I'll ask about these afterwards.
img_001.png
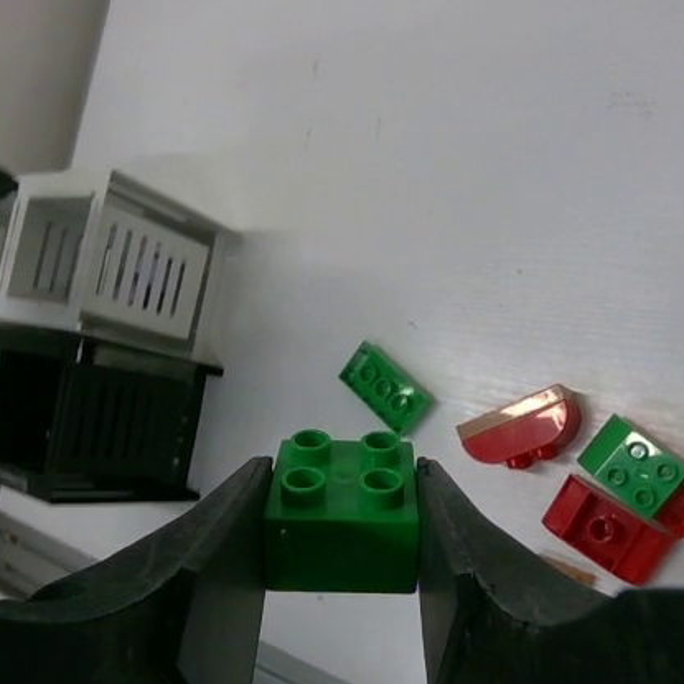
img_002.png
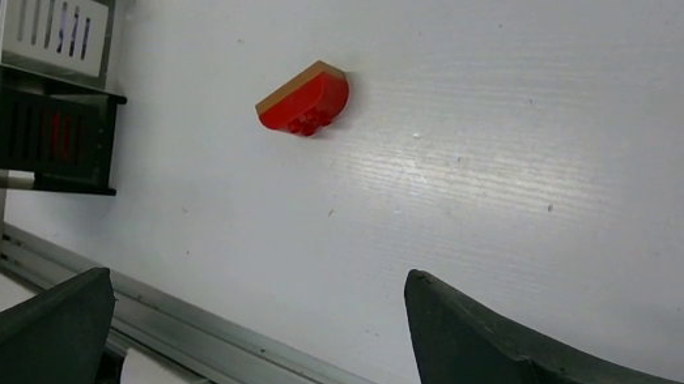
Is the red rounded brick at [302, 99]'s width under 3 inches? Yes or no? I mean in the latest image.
Yes.
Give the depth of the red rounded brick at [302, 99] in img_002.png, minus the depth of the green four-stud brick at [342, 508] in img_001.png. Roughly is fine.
9 inches.
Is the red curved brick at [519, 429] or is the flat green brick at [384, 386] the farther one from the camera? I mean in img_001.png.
The flat green brick.
